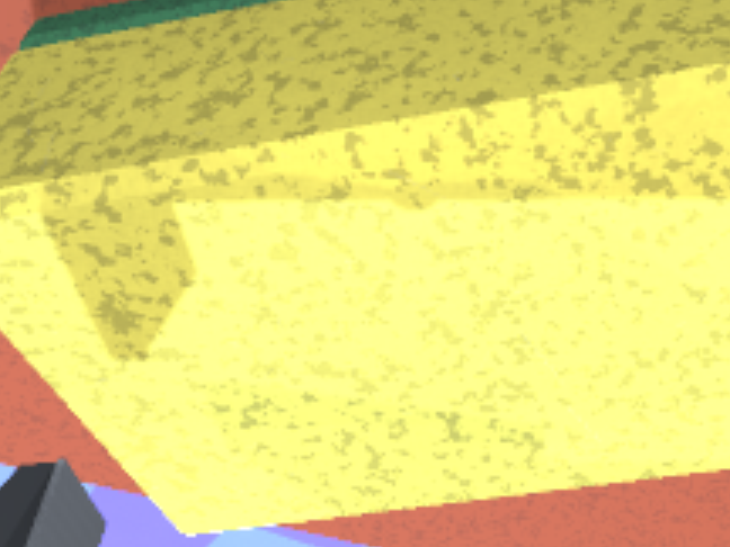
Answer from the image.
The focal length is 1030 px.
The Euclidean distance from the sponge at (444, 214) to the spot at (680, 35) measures 3 cm.
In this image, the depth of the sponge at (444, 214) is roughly 10 cm.
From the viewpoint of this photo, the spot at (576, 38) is 9 cm away.
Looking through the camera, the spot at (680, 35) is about 9 cm away.
